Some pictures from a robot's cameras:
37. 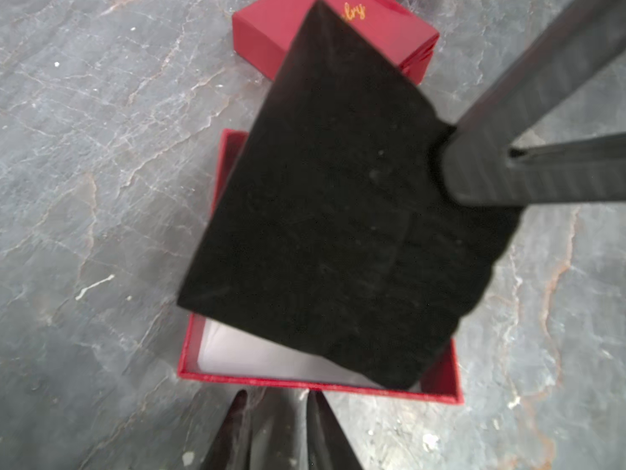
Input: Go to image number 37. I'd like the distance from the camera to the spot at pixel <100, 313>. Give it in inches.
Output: about 4.0 inches
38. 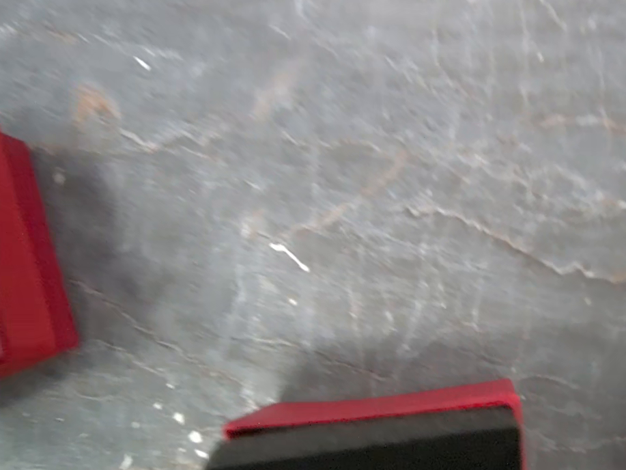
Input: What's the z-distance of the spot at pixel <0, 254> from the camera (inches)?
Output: about 6.8 inches
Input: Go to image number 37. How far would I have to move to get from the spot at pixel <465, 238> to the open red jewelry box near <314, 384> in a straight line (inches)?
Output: about 2.4 inches
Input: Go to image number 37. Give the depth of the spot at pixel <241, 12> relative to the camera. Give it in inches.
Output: about 6.0 inches
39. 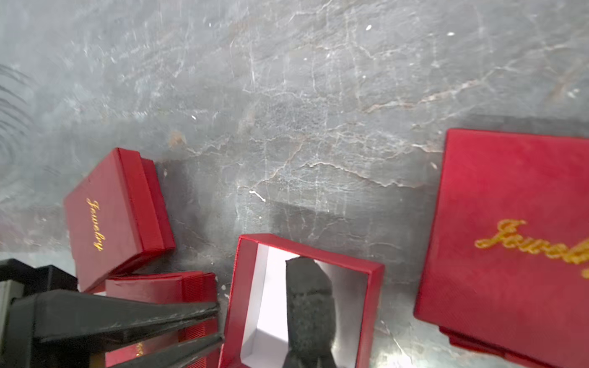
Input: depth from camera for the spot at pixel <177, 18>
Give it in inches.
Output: about 10.4 inches
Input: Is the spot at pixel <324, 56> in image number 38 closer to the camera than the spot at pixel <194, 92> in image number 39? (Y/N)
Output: Y
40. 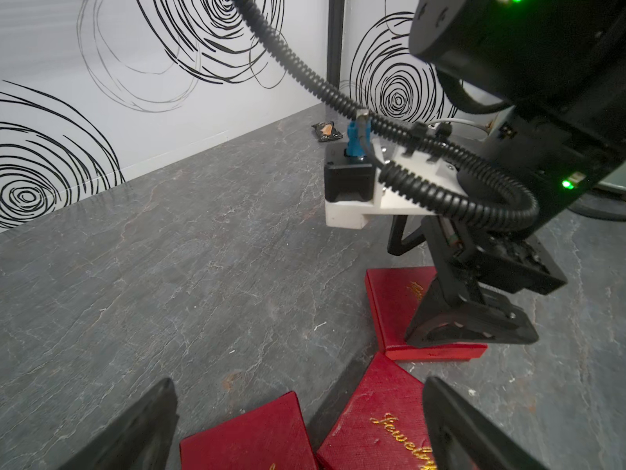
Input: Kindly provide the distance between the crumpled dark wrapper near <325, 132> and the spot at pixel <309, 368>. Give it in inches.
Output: about 18.9 inches
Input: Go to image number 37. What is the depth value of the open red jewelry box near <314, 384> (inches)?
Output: about 3.6 inches
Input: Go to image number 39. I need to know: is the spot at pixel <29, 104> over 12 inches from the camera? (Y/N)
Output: Y
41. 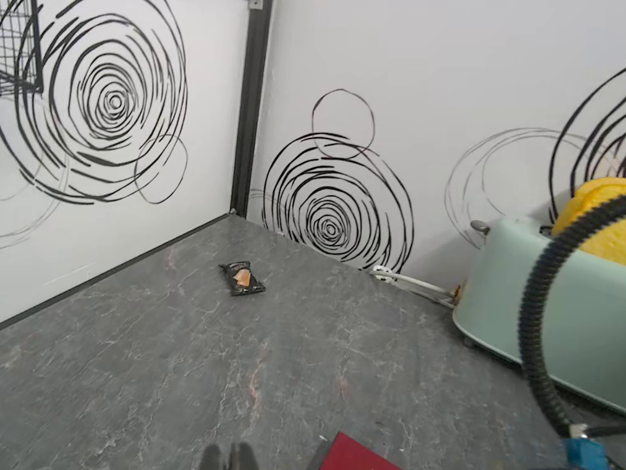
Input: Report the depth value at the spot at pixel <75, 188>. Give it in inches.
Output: about 21.4 inches
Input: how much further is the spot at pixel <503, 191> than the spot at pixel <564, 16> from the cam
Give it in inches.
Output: about 3.8 inches
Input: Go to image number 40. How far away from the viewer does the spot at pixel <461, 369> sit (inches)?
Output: about 9.7 inches
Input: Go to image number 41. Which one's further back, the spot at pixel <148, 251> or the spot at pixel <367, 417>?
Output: the spot at pixel <148, 251>
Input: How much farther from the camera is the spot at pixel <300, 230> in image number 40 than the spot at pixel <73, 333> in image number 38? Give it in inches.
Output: 7.7 inches
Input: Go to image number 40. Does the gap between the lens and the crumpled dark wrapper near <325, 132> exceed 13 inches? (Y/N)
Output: Y
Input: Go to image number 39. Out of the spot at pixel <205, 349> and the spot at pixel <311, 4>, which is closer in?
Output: the spot at pixel <205, 349>
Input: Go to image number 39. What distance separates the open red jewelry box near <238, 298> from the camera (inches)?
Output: about 6.7 inches
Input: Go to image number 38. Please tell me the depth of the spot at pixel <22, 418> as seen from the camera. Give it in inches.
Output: about 7.7 inches
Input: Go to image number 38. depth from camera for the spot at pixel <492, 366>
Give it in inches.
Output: about 5.2 inches
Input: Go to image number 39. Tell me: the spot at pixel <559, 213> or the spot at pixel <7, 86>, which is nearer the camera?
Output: the spot at pixel <559, 213>
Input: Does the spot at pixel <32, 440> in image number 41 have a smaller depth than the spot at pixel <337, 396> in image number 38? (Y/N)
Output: N
